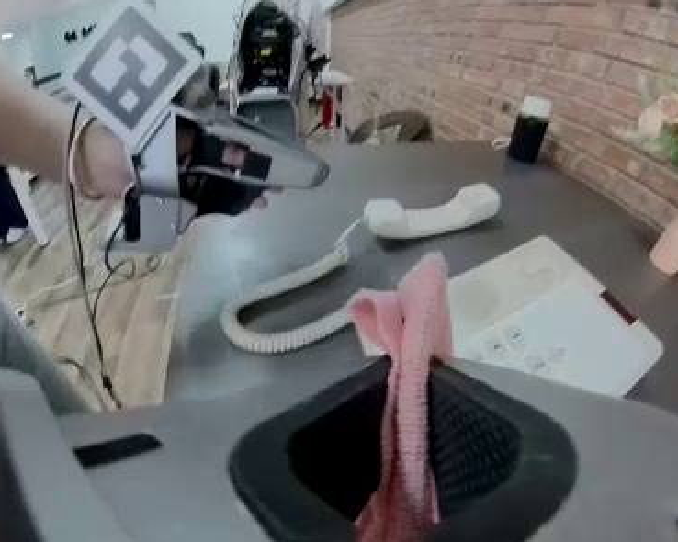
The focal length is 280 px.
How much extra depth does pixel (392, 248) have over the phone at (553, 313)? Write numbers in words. sixteen centimetres
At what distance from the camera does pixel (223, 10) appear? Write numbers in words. two hundred forty-eight centimetres
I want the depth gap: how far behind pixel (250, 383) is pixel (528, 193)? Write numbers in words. twenty centimetres
